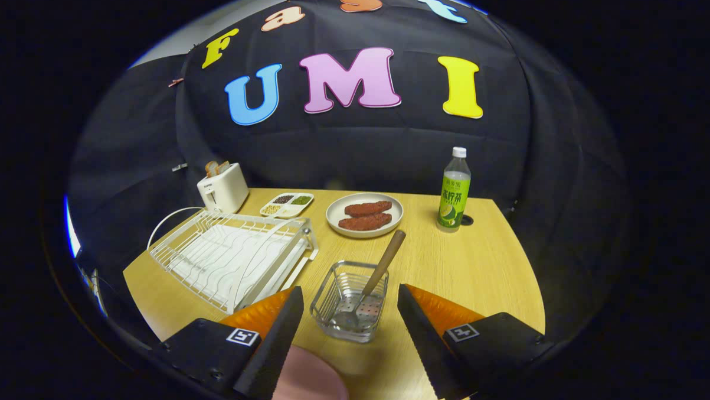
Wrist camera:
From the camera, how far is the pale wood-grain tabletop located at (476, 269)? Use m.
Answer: About 0.295 m from the camera.
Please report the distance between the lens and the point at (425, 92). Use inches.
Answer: Its depth is about 21.1 in.
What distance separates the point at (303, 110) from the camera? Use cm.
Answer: I'd estimate 63.7 cm.
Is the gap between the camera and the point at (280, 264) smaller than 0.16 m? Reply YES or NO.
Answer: NO
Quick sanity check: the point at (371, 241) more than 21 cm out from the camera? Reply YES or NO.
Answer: YES
